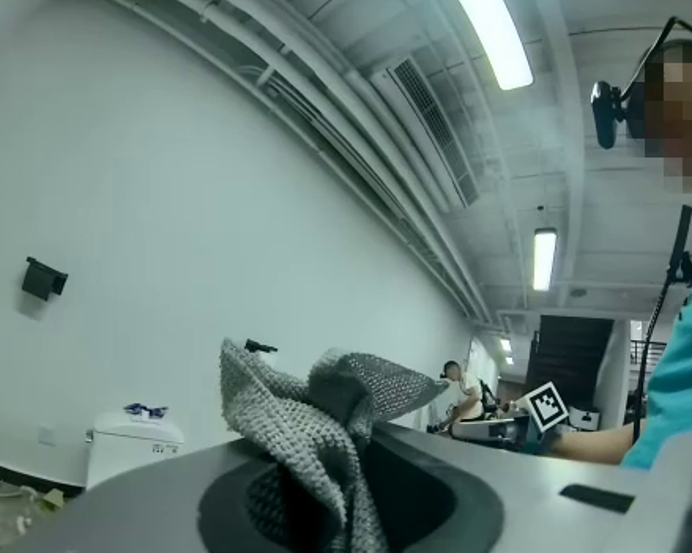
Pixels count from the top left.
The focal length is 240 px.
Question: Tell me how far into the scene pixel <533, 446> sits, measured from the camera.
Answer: 0.8 feet

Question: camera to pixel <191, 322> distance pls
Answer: 3.4 feet

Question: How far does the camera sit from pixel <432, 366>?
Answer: 10.0 feet

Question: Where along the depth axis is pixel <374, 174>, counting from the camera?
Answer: 6.0 feet

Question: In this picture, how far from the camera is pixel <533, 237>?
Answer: 7.1 feet

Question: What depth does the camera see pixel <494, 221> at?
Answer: 7.2 feet

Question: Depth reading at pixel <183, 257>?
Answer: 3.4 feet

